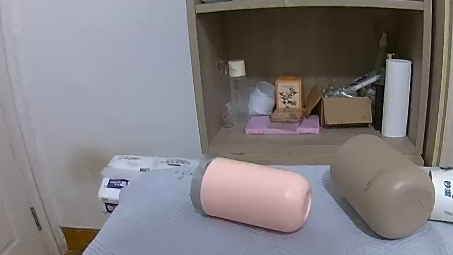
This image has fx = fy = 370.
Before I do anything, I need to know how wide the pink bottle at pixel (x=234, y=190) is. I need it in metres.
0.059
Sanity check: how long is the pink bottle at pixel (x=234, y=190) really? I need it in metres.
0.121
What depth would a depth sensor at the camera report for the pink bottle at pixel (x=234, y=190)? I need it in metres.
0.356
